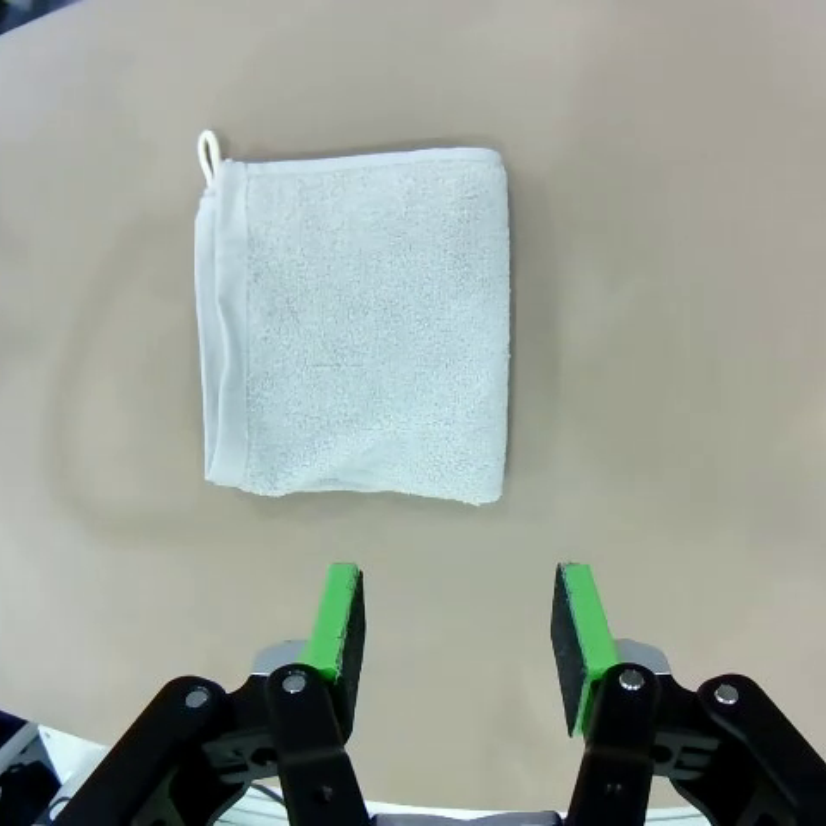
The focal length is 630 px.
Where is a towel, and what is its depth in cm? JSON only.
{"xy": [357, 319], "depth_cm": 33.7}
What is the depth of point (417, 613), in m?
0.374
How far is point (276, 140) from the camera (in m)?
0.322
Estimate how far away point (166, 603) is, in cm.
39.9
